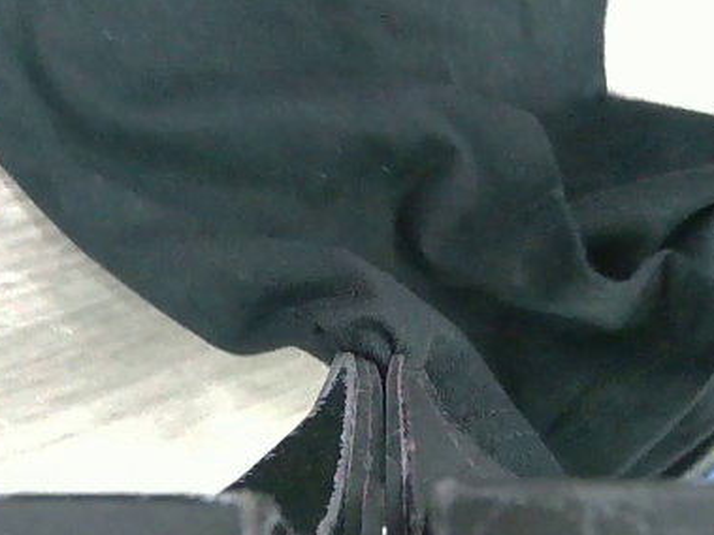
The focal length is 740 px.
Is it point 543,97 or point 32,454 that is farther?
point 543,97

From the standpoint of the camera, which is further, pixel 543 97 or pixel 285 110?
pixel 543 97

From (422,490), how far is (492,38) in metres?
0.19

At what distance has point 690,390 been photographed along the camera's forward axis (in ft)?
0.69

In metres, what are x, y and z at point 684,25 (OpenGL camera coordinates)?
(0.132, 0.097, -0.291)

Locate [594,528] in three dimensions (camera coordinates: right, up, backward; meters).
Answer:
(0.011, -0.012, -0.033)

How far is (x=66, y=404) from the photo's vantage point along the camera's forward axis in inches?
7.39

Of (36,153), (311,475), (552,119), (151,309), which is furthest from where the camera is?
(552,119)

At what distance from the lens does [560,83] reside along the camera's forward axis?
0.26 metres

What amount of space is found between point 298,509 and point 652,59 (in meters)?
0.27

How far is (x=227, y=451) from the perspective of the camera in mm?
211

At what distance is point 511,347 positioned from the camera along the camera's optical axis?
0.688 ft

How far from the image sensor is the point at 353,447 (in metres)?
0.09

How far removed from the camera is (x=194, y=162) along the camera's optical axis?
7.62 inches

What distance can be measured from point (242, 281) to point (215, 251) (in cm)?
1.0

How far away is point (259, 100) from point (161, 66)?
0.03m

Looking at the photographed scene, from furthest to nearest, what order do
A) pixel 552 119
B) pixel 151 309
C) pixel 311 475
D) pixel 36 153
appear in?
pixel 552 119 → pixel 151 309 → pixel 36 153 → pixel 311 475

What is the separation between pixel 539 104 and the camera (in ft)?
0.82

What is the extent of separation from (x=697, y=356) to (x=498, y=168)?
80 millimetres

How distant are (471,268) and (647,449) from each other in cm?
7.4

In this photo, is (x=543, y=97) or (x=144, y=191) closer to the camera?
(x=144, y=191)

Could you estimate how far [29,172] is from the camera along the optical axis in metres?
0.18

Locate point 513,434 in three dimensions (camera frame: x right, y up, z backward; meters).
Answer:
(0.038, -0.041, -0.178)
